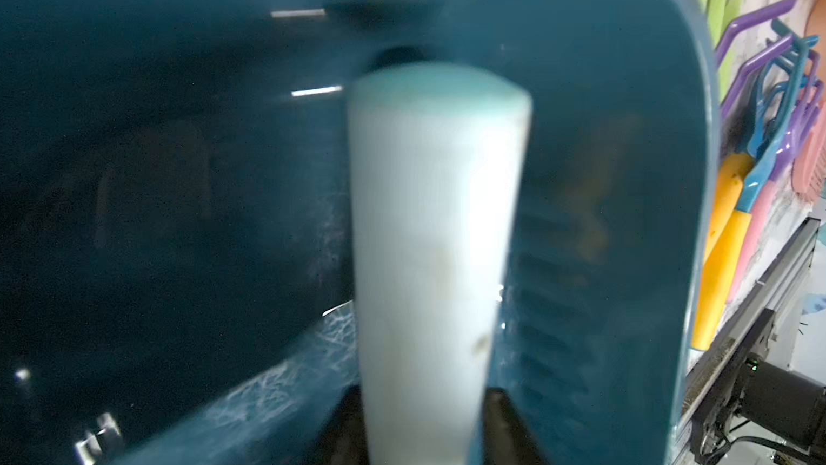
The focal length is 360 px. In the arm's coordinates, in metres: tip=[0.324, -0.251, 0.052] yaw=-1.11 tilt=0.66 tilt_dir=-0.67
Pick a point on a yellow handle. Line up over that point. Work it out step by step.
Yellow handle: pixel (719, 269)
Where the gripper would land: (367, 343)
Error right in the image ~ 0.260 m
Error up in the image ~ -0.030 m (as if seen from straight overhead; perspective puts the point's pixel above the landing spot)
Image right, in the arm's axes = (cos(yaw), sin(yaw)) = (cos(-1.11), sin(-1.11)) = (0.445, -0.896)
Image up, in the arm's axes = (-sin(yaw), cos(yaw)) = (0.896, 0.445)
Move = error right * image right + error up * image up = 0.260 * (0.445, -0.896) + (-0.030) * (0.896, 0.445) = (0.089, -0.246) m
New position = tip + move = (0.324, -0.251) + (0.089, -0.246) = (0.413, -0.497) m
Distance to move = sqrt(0.089**2 + (-0.246)**2) = 0.262 m
Lined up already (within 0.02 m)? 0.262 >= 0.02, so no
